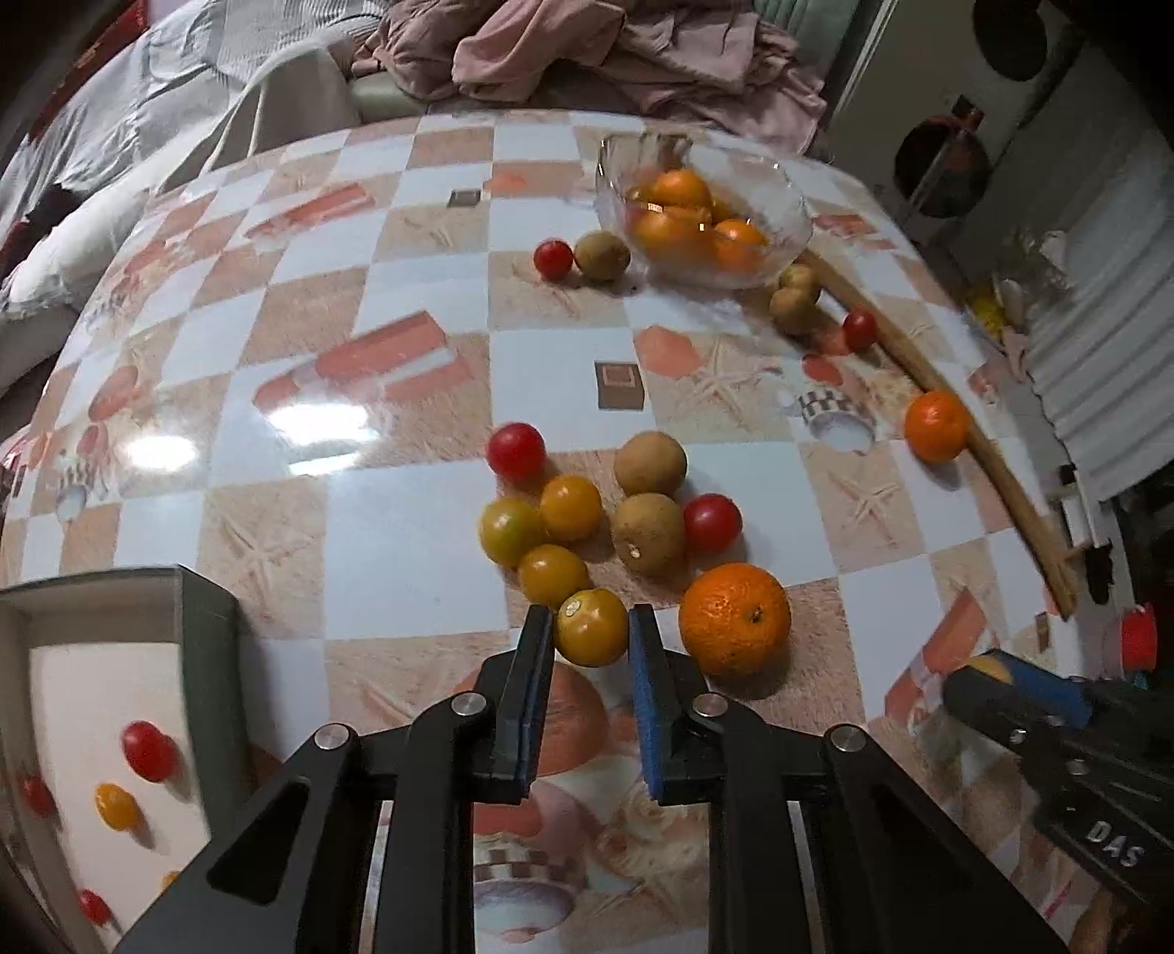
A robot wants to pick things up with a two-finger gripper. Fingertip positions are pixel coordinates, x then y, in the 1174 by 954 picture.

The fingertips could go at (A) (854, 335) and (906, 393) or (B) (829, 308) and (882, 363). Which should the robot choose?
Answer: B

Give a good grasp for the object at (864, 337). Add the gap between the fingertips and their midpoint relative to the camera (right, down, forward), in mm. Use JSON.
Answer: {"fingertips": [[828, 319], [880, 352]], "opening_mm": 40, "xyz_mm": [157, -99, 224]}

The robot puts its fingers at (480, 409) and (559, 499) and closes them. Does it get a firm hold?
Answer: No

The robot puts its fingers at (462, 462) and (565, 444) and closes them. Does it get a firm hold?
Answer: Yes

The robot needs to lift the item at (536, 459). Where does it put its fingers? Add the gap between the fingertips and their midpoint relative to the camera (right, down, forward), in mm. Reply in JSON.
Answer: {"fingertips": [[463, 476], [565, 444]], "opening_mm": 40, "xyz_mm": [-28, -15, 163]}

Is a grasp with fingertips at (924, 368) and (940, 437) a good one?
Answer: No

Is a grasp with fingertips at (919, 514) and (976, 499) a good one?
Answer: No

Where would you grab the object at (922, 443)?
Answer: [[896, 392], [953, 482]]

